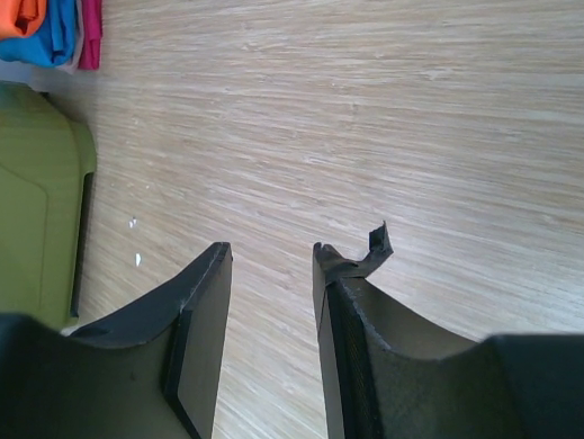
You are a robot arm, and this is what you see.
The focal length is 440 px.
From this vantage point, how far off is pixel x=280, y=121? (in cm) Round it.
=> Around 33 centimetres.
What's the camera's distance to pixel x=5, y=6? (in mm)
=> Around 434 millimetres.
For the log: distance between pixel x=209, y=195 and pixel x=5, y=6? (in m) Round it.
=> Around 0.30 metres.
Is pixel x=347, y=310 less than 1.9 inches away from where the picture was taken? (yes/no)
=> No.
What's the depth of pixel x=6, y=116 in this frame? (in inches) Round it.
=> Around 18 inches.
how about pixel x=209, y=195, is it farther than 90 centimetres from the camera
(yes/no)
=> No.
